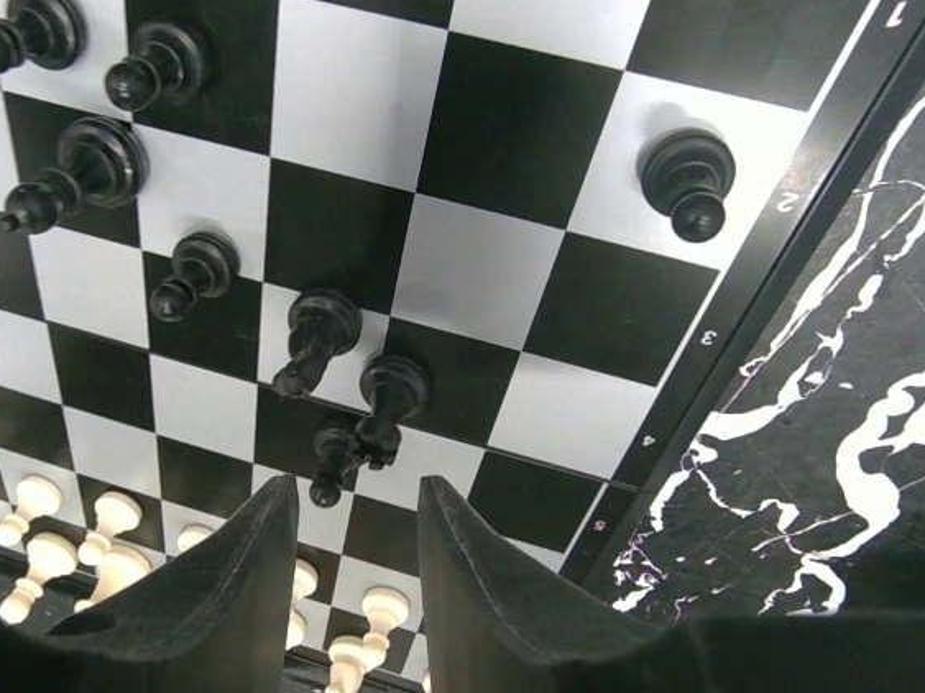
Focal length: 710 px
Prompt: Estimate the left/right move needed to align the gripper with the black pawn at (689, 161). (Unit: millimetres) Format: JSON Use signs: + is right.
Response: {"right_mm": 59}

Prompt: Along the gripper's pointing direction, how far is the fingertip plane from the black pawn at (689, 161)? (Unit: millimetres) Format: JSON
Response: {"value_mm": 31}

